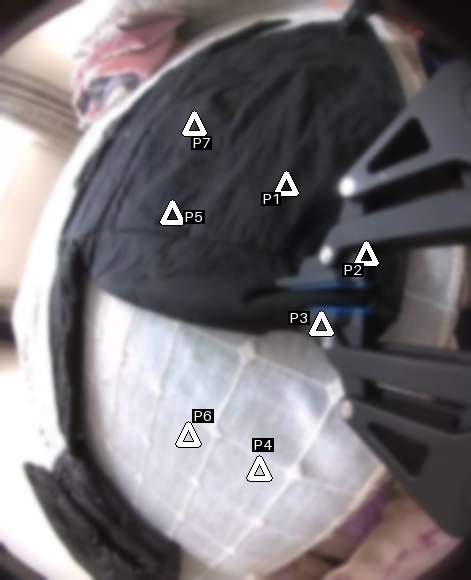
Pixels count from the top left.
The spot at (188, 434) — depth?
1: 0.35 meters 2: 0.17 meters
2: 0.17 meters
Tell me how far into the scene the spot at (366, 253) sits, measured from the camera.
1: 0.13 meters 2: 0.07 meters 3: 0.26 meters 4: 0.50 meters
2: 0.07 meters
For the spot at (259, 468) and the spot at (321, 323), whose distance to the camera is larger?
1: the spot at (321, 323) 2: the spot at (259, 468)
2: the spot at (259, 468)
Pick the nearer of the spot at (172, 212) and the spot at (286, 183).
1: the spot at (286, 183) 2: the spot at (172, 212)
1: the spot at (286, 183)
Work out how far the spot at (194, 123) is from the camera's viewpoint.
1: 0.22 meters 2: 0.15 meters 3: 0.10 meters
1: 0.22 meters
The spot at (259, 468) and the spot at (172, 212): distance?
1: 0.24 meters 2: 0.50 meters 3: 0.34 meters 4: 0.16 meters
1: 0.24 meters
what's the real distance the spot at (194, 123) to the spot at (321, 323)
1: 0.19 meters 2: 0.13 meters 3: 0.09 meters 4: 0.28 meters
4: 0.28 meters
